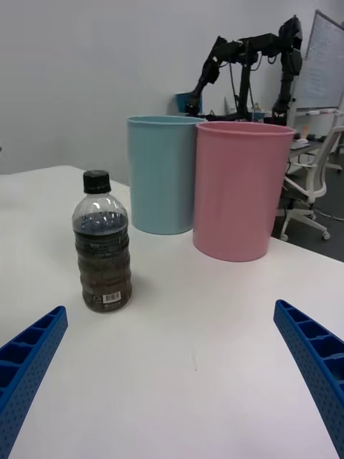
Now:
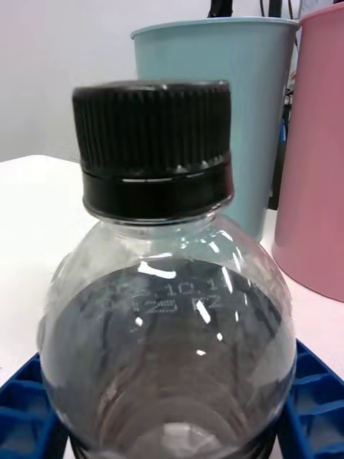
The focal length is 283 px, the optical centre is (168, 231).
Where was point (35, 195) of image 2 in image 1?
[65, 193]
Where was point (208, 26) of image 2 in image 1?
[154, 125]
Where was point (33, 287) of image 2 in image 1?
[63, 238]
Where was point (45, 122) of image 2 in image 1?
[74, 137]
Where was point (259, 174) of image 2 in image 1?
[183, 192]
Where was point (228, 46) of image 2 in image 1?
[163, 134]
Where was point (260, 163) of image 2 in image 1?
[183, 186]
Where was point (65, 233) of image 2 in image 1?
hidden
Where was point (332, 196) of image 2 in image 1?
[205, 204]
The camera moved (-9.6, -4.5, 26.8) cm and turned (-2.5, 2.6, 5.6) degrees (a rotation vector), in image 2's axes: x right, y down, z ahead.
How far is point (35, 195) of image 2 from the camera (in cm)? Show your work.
In image 1: (65, 193)
Lens distortion: small
With the camera's turn undone = (65, 193) rotated by (2.5, -2.6, -5.6) degrees = (46, 191)
Shift in x = 46 - 35 = 11 px
Pixels from centre = 46 - 168 = -122 px
Depth = (focal length * move right - pixels from centre * move ahead) / shift = (283 * (-9.6) - (-122) * 26.8) / 11 = (-2716.8 - (-3269.6)) / 11 = 552.8 / 11 = 50.3 cm
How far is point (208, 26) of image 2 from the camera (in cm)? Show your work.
In image 1: (154, 125)
Lens distortion: too large to triangulate
Depth ≈ 21.0 cm
